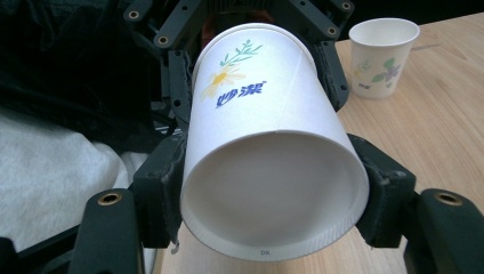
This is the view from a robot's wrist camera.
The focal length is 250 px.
Q: In this photo, which way must the white cloth @ <59, 168> travel vertically to reach the cup: up or down?
A) up
B) down
A: A
Q: Is the white cloth @ <59, 168> on the right-hand or left-hand side of the cup in this picture?
A) right
B) left
A: B
